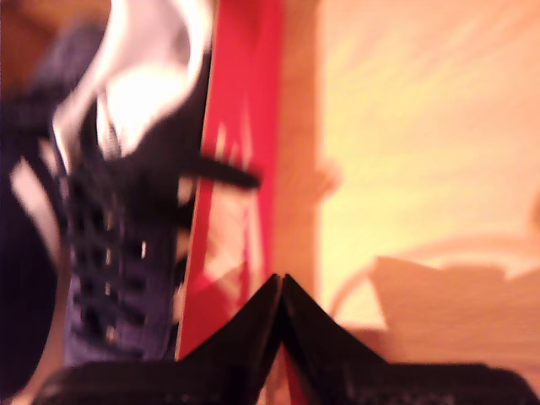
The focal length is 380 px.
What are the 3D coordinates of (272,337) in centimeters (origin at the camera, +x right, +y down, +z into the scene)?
(-0.1, 3.6, 10.1)

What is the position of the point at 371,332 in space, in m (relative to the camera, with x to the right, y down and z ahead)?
(0.048, 0.065, 0.192)

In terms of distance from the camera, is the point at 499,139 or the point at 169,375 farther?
the point at 499,139

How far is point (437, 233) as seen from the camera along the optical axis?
7.67 inches

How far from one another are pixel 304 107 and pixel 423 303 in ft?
0.453

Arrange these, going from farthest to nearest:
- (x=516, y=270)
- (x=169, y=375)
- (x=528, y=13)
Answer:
(x=528, y=13), (x=516, y=270), (x=169, y=375)

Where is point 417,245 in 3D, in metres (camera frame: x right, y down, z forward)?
(0.073, 0.022, 0.196)

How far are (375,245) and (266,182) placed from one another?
0.072 metres

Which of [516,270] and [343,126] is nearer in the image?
[516,270]

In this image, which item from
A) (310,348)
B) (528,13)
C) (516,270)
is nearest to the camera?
(310,348)

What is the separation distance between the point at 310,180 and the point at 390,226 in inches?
2.13

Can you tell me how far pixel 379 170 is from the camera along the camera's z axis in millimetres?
217

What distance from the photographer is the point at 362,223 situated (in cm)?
21.1

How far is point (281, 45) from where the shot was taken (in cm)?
27.1

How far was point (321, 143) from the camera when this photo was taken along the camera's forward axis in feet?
0.774

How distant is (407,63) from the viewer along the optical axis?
0.233 metres

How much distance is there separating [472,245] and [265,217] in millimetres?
109

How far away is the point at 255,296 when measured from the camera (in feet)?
0.364

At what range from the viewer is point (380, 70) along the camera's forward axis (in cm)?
23.8

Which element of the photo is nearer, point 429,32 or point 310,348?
point 310,348

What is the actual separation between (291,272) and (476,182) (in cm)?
10.7

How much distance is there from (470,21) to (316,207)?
0.468ft

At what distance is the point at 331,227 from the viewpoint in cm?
21.6
